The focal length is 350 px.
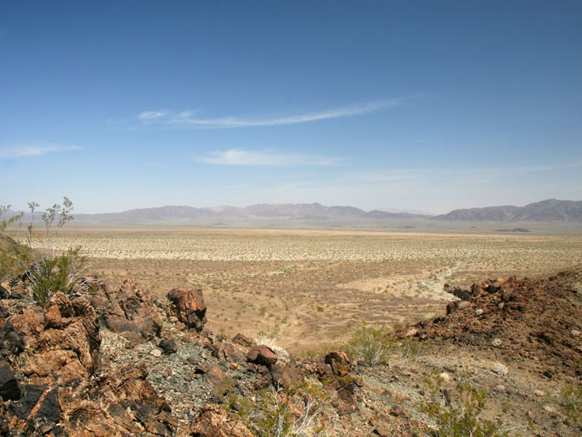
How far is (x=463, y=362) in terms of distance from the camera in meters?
8.57

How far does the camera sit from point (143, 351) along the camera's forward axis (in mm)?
6057

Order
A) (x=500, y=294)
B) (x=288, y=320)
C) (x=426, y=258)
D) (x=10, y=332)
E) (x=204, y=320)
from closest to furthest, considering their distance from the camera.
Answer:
(x=10, y=332), (x=204, y=320), (x=500, y=294), (x=288, y=320), (x=426, y=258)

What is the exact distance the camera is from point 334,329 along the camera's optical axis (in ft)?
49.7

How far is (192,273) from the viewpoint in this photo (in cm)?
2972

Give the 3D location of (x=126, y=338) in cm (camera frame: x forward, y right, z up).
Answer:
(626, -302, -222)

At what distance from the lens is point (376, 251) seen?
1993 inches

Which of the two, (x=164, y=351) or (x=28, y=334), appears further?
(x=164, y=351)

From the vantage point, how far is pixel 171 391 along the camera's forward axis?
5.06 m

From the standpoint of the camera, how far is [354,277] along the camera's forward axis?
29.3 meters

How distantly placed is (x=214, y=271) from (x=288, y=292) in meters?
10.6

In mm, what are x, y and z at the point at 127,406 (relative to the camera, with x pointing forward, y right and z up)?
(4181, -2010, -2306)

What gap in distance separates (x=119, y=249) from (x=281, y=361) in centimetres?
4743

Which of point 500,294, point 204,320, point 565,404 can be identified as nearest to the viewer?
point 565,404

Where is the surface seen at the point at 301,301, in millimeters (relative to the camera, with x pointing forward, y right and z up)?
(20452, 589, -4932)

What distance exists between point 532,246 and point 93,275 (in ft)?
223

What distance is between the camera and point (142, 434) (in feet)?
12.8

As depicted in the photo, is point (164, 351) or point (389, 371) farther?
point (389, 371)

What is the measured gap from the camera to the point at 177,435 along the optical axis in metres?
4.11

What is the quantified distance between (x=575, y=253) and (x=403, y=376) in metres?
52.9

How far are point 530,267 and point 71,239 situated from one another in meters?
67.7

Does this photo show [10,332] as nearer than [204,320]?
Yes

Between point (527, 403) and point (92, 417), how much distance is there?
7.69 meters
